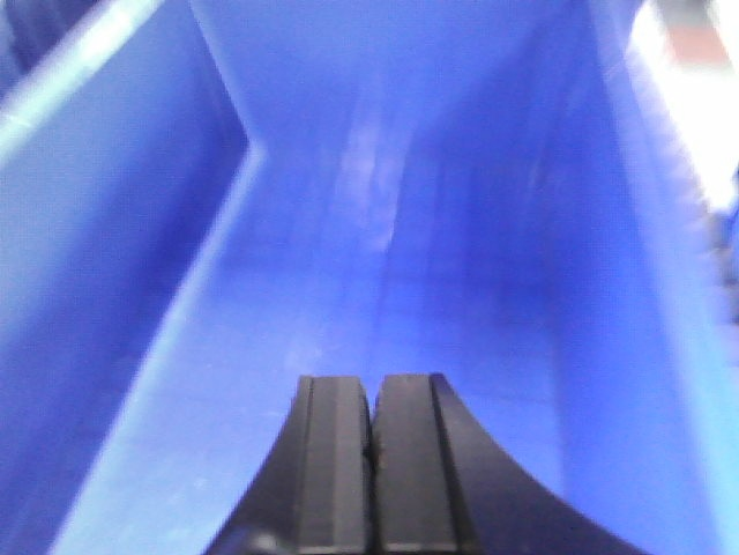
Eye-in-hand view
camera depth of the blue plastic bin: 52.7 cm
